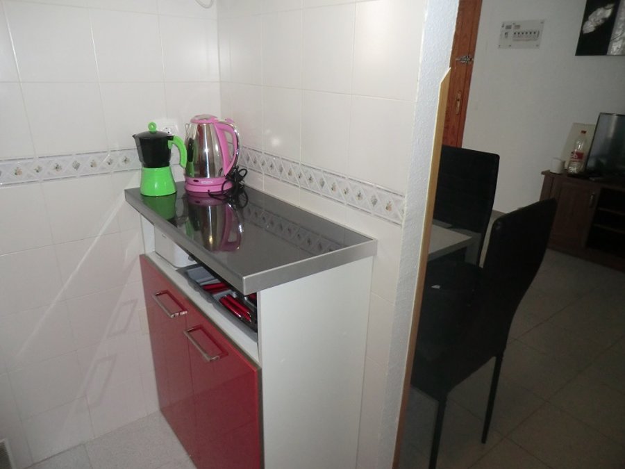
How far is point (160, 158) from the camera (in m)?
1.349
